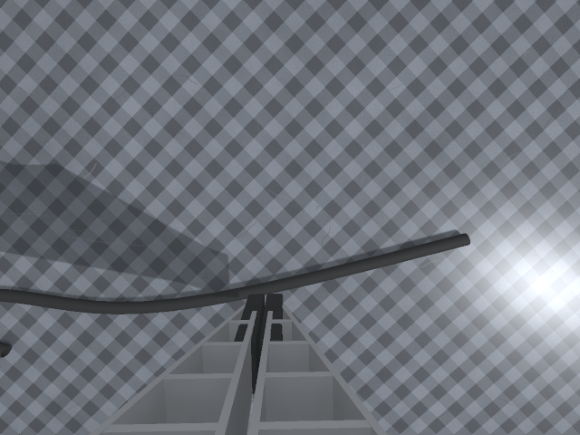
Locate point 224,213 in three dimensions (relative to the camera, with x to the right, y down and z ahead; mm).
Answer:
(-37, -2, 175)

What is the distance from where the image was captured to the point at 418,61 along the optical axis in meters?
0.17

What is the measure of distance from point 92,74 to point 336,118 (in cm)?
13.2

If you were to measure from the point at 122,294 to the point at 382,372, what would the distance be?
158 millimetres

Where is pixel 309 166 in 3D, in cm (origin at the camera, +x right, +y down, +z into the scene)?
(1.1, -2.8, 17.3)

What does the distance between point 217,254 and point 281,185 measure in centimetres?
5.3

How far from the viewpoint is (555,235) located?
177 millimetres

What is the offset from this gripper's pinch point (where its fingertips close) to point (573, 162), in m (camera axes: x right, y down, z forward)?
(0.167, -0.075, 0.026)

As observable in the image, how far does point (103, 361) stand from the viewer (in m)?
0.18

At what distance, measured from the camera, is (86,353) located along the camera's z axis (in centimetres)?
18.4

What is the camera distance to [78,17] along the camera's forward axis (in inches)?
6.45

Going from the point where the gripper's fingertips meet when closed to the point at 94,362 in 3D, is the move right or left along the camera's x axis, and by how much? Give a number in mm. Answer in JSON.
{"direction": "left", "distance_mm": 103}

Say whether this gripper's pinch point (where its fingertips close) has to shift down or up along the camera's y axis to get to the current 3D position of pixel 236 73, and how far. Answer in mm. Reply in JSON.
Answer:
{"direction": "up", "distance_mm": 122}

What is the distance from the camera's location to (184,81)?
0.17 m

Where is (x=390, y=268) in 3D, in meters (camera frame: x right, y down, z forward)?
(0.057, 0.029, 0.179)

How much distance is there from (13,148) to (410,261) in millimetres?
228

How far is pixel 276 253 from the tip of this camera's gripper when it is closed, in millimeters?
39

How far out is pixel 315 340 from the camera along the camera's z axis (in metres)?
0.18

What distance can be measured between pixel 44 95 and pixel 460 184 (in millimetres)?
231

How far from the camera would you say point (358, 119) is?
17.0 centimetres

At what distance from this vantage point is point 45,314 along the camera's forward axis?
18.1 centimetres

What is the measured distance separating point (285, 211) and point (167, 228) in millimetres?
67
